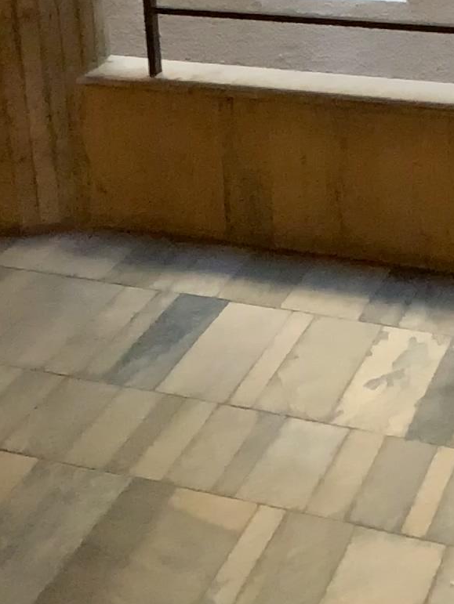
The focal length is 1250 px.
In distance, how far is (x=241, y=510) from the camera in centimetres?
259

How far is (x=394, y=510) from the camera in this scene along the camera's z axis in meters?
2.56

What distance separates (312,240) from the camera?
3.55 m

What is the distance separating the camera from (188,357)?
3128mm

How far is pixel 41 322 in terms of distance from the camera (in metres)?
3.32

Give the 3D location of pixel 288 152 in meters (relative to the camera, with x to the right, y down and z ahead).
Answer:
(0.17, -0.42, 3.50)

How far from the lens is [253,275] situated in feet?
11.5

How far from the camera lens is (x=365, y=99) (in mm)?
3336

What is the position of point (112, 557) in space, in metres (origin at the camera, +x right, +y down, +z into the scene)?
(-0.21, 0.48, 2.49)

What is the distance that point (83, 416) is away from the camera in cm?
293

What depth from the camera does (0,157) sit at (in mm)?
3726
